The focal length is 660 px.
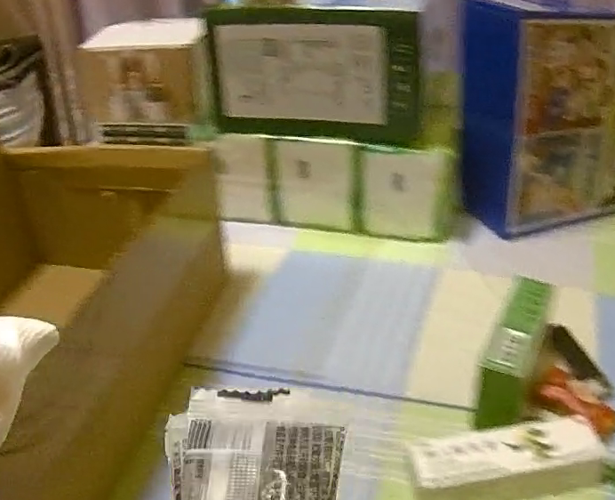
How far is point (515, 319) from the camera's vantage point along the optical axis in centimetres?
44.7

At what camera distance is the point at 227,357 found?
51.1 centimetres

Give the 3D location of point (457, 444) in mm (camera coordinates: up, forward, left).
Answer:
(-117, 391, -94)

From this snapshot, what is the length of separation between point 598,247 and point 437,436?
32.1 cm

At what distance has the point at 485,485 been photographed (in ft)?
1.22

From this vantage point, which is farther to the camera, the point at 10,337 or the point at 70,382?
the point at 70,382

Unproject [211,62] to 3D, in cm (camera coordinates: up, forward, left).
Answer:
(18.0, 61.3, 8.7)

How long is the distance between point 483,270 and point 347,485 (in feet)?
0.91

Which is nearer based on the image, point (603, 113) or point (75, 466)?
point (75, 466)

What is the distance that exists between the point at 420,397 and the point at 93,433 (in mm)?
230

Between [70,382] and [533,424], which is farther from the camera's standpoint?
[533,424]

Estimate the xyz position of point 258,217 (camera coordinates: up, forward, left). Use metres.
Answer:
(0.034, 0.685, 0.050)

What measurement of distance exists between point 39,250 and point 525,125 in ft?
1.58

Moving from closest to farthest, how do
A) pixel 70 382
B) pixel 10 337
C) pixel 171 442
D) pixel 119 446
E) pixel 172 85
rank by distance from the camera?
1. pixel 171 442
2. pixel 10 337
3. pixel 70 382
4. pixel 119 446
5. pixel 172 85

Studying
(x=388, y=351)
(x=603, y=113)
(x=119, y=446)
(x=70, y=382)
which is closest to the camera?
(x=70, y=382)

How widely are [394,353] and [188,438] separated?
0.38m

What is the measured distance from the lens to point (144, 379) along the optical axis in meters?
0.43

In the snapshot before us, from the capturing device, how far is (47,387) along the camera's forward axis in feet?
1.03

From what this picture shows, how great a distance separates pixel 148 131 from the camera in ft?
2.31

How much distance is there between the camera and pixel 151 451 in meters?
0.43

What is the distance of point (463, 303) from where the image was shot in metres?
0.56

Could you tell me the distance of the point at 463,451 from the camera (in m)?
0.39

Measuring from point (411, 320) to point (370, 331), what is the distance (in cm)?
3.8
